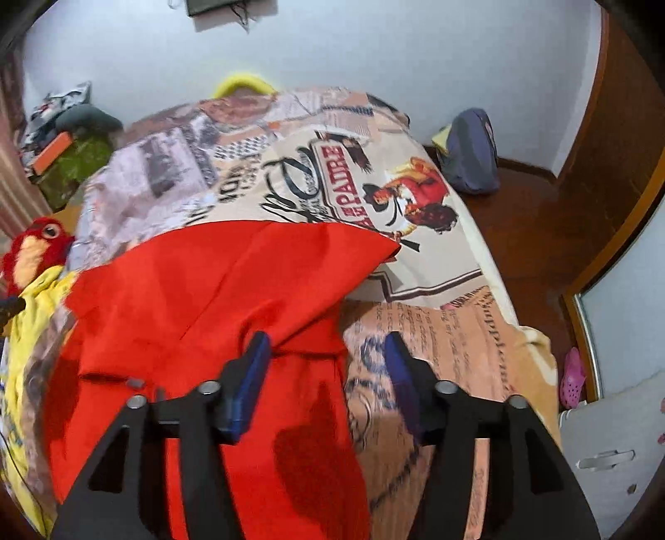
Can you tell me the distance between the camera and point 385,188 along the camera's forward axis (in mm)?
397

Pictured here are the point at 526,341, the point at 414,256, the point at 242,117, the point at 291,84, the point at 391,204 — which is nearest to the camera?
the point at 526,341

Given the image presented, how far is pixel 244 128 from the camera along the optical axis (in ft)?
1.62

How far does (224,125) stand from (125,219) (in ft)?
1.02

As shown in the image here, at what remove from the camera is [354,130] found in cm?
43.6

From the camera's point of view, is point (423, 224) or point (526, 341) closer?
point (526, 341)

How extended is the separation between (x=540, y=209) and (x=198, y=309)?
5.633 ft

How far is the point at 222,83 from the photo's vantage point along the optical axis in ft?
3.18

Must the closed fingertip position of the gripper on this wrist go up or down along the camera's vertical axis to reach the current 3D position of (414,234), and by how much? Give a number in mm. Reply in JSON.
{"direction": "up", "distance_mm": 96}

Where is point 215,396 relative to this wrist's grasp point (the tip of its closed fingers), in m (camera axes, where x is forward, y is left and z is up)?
(-0.062, 0.035, -0.001)

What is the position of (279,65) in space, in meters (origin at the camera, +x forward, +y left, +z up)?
(0.919, 0.218, 1.020)

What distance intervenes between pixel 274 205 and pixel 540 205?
1.62 meters

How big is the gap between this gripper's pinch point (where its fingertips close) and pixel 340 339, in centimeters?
8.9

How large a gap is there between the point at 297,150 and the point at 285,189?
80 millimetres

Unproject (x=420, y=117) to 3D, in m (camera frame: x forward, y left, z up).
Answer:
(1.141, -0.527, 0.863)

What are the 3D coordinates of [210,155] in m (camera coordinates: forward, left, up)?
(0.466, 0.244, 0.257)

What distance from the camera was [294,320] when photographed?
205 mm

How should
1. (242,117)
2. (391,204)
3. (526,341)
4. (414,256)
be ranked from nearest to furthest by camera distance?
(526,341) < (414,256) < (391,204) < (242,117)

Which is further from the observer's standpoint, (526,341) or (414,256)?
(414,256)

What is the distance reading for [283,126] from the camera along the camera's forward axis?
477mm

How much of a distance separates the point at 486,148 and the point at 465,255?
3.633 ft

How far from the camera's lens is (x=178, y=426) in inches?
2.32

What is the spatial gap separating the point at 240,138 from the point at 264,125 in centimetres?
6.2

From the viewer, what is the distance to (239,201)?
33.1 centimetres

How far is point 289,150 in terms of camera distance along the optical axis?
1.318 feet

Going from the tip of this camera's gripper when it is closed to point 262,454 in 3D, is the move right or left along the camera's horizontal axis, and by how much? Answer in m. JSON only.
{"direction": "left", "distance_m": 0.050}

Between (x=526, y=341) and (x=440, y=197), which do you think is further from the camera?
(x=440, y=197)
